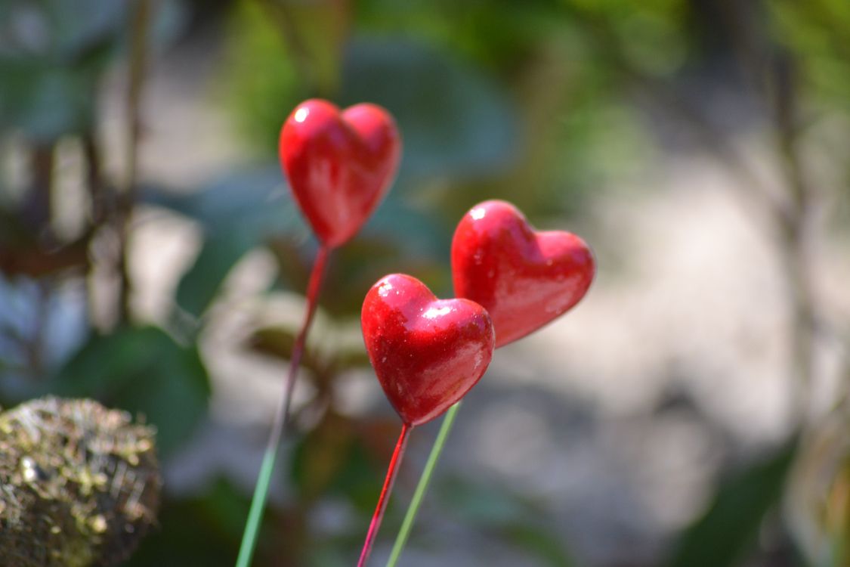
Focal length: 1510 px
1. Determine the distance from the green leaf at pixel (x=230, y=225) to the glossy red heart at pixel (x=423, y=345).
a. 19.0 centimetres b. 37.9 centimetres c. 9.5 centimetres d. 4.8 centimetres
a
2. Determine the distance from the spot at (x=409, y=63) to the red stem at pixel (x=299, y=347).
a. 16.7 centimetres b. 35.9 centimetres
b
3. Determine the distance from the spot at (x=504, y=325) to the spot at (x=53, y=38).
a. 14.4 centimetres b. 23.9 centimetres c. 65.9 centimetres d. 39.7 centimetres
b
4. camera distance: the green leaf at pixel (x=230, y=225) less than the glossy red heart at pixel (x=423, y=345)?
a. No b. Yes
a
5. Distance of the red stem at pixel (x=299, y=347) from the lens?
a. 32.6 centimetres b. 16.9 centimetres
a
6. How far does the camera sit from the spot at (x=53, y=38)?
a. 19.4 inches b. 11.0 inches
a
